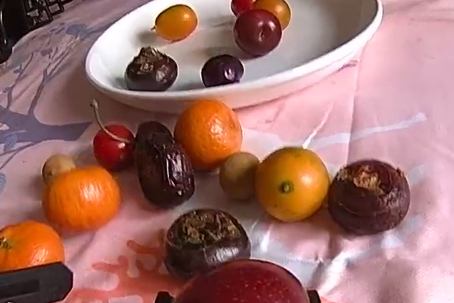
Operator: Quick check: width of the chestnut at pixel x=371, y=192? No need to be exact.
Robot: approximately 0.04 m
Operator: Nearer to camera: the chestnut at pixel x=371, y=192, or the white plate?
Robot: the chestnut
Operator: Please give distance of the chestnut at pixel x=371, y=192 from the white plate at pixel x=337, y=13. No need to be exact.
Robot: approximately 0.23 m
